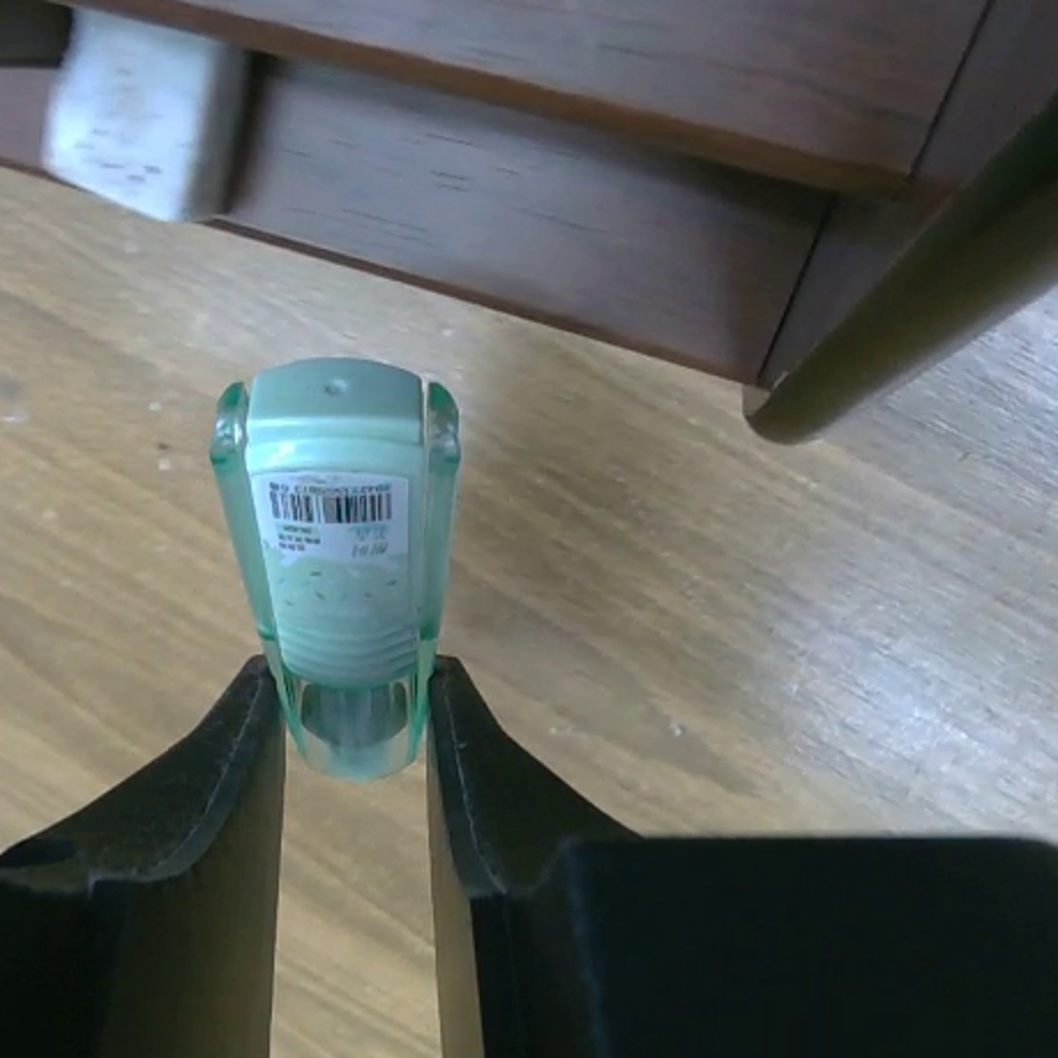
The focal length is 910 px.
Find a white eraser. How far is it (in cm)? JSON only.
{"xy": [146, 97], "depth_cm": 10.7}
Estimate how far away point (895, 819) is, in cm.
17.2
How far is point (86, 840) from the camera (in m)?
0.077
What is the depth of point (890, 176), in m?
0.063
